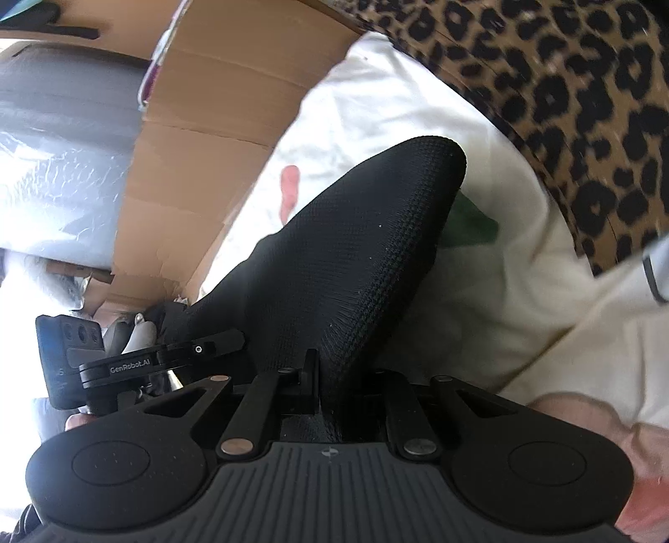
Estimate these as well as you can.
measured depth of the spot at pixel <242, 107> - 36.8 cm
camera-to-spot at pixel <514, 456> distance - 4.8 cm
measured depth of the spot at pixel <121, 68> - 47.0 cm
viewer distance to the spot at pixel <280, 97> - 37.1 cm
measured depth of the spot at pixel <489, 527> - 3.3 cm
